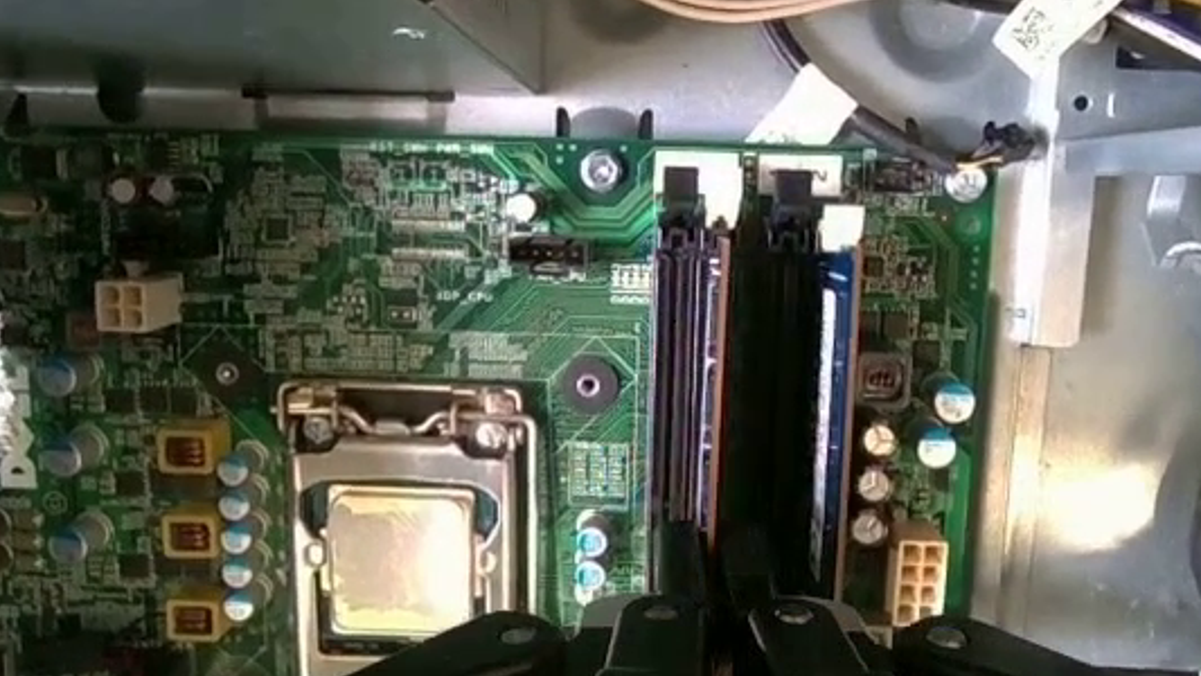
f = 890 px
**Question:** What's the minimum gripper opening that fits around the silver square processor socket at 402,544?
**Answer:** Around 3.0 centimetres, I'd say.

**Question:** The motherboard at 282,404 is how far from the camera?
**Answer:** Roughly 17.8 centimetres.

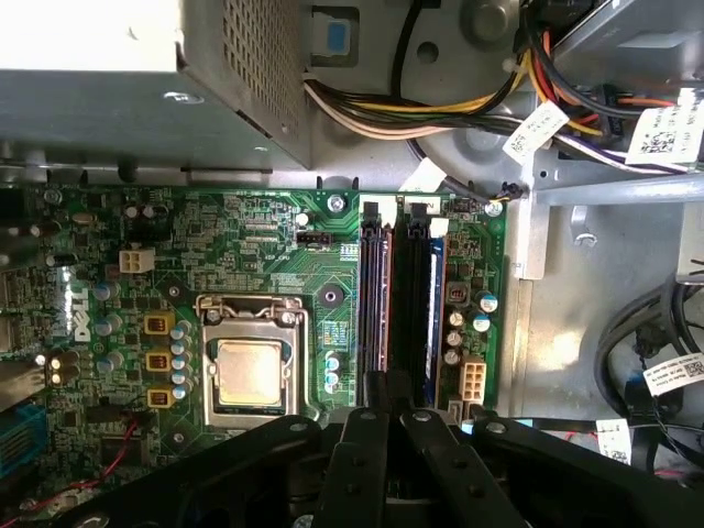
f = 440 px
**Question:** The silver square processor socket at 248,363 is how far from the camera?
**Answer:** Roughly 20.6 centimetres.

